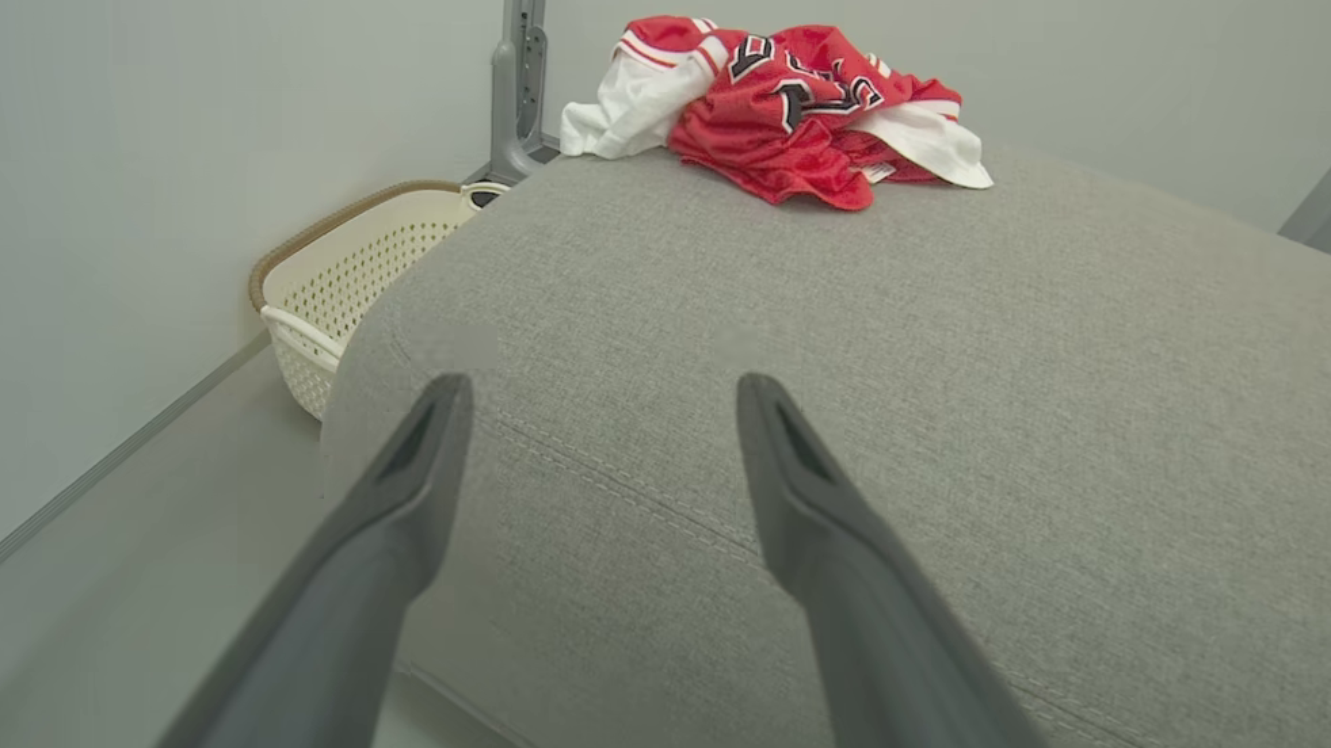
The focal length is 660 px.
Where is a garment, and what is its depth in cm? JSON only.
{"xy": [786, 109], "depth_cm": 36.7}
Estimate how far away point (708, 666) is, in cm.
26.2
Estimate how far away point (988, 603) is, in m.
0.235
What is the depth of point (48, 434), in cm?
47.2
